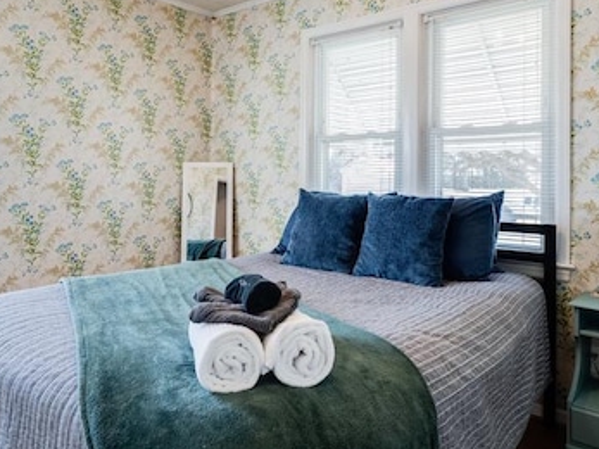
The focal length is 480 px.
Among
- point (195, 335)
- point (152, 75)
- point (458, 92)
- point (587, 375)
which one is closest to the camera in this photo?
point (195, 335)

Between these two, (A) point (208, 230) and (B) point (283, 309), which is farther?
(A) point (208, 230)

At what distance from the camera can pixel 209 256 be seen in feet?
12.0

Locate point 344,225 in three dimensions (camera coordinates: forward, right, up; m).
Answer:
(2.56, 0.24, 0.00)

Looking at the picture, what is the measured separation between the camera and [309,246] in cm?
262

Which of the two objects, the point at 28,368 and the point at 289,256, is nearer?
the point at 28,368

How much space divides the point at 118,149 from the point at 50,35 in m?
0.85

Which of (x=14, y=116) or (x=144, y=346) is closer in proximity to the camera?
(x=144, y=346)

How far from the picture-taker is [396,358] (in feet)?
4.22

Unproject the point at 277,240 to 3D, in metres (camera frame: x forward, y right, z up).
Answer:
(3.66, -0.17, -0.11)

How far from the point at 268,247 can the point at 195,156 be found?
1.01 meters

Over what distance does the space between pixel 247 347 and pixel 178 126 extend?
3.07 meters

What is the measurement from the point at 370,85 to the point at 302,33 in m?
0.67

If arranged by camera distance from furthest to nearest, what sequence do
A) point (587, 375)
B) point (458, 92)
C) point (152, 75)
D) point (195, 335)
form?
point (152, 75) > point (458, 92) > point (587, 375) > point (195, 335)

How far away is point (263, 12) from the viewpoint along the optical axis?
11.8ft

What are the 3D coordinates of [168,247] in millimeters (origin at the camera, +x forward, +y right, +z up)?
(3851, -1031, -167)

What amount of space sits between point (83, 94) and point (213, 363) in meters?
2.79

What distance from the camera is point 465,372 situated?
4.73 ft

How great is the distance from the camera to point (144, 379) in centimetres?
110

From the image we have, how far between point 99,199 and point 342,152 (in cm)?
173

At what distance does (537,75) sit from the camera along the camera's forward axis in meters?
2.49

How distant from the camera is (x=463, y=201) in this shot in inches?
95.6

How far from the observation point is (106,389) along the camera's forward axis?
1.06 meters
